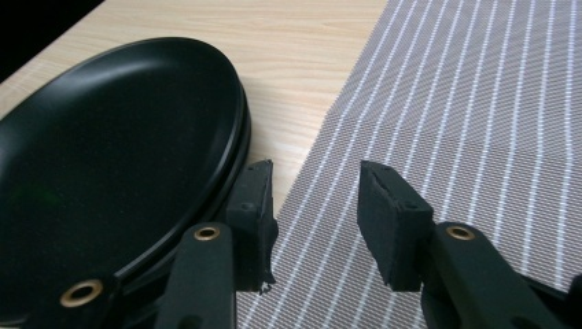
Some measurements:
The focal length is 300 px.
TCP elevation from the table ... 71 millimetres
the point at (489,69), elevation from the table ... 0 millimetres
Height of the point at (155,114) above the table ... 18 millimetres
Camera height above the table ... 167 millimetres
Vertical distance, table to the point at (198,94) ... 23 millimetres
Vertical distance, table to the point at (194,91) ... 23 millimetres
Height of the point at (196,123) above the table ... 17 millimetres
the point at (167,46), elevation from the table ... 42 millimetres
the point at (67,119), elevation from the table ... 25 millimetres
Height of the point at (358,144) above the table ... 0 millimetres
